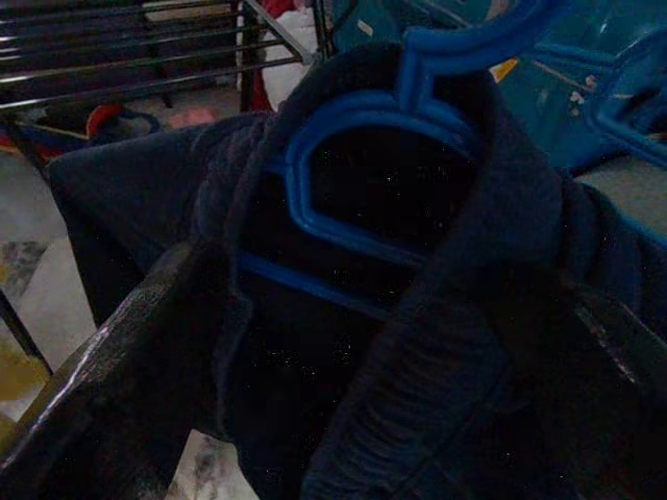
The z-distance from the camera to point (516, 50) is 8.3 cm.
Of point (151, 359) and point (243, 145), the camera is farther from point (243, 145).
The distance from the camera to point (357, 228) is 13.1 cm.
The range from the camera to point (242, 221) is 12.6 cm.
